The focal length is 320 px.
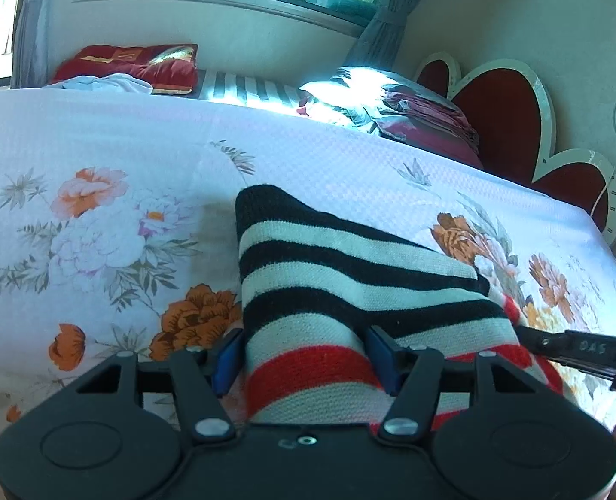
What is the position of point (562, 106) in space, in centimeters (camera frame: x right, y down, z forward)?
(102.2, -58.9, 87.8)

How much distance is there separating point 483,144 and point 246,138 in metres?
1.29

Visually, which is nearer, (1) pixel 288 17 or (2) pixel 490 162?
(2) pixel 490 162

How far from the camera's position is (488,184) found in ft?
1.54

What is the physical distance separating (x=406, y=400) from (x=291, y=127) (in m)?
0.36

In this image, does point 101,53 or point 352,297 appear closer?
point 352,297

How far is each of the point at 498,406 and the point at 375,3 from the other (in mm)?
2021

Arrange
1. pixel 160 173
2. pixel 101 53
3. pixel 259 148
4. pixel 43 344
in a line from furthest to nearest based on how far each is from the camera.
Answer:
pixel 101 53, pixel 259 148, pixel 160 173, pixel 43 344

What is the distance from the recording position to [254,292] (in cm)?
14.0

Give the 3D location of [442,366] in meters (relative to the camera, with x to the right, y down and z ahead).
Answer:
(0.041, 0.035, 0.087)

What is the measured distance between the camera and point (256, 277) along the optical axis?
0.477 ft

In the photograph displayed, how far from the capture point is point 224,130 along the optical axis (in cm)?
31.5

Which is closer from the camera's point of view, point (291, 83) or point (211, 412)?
point (211, 412)

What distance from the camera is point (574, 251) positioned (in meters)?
0.44

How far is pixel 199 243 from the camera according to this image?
0.656 ft

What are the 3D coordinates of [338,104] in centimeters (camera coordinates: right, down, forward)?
(10.7, -51.1, 103.7)

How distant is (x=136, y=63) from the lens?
104.4 cm

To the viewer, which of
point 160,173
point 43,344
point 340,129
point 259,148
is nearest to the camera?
point 43,344

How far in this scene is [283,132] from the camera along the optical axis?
0.35 meters

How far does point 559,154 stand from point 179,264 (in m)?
1.26

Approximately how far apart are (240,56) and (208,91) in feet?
1.41

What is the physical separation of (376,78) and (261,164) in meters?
0.92

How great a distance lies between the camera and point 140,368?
0.09m
